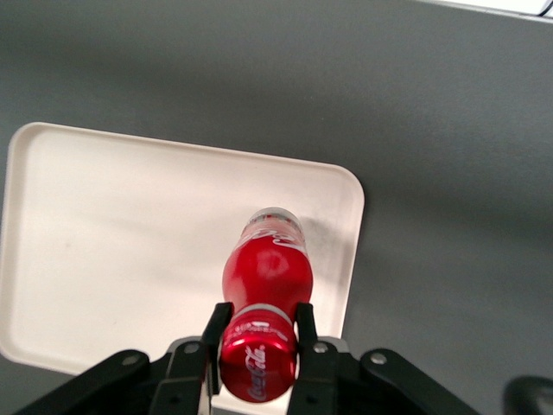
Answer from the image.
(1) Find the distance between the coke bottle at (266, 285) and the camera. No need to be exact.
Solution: 0.15 m
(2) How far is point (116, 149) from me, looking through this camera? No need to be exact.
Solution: 0.33 m
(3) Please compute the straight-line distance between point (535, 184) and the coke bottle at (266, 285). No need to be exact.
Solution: 0.29 m
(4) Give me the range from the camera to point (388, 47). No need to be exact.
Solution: 0.31 m
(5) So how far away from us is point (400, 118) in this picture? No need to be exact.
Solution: 0.31 m
